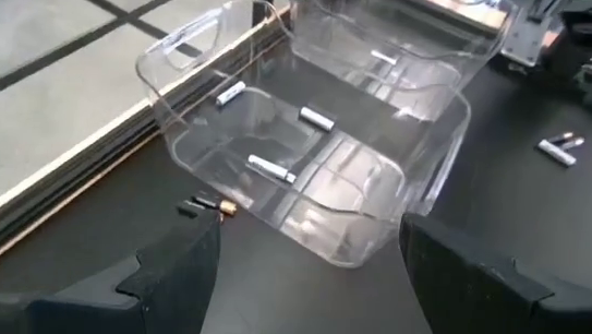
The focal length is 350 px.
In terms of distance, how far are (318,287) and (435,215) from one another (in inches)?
5.94

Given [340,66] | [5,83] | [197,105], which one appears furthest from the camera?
[5,83]

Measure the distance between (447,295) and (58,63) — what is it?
197.8 centimetres

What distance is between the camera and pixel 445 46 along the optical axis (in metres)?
0.58

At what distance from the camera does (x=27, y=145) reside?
1293mm

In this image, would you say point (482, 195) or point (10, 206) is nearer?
point (10, 206)

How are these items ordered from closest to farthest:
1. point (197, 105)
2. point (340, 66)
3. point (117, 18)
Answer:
point (197, 105)
point (340, 66)
point (117, 18)

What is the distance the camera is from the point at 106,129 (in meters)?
0.34

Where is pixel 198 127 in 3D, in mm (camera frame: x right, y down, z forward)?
(-108, -44, 387)

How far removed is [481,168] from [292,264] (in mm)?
261

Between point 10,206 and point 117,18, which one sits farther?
point 117,18

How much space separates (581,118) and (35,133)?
5.407 feet

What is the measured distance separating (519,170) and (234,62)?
0.37 meters

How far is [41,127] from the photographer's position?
135.9 centimetres

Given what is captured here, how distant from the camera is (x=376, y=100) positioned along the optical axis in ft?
1.53

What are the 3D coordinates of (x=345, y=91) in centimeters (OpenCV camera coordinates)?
(6.4, -9.9, 46.9)

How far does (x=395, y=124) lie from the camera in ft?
1.46

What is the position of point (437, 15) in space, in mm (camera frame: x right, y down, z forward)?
(250, -267, 636)

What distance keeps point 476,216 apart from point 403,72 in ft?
0.74

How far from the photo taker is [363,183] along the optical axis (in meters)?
0.38

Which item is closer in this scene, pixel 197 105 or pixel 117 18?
pixel 197 105

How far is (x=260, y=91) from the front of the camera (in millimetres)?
441

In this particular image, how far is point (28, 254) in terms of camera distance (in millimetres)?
277
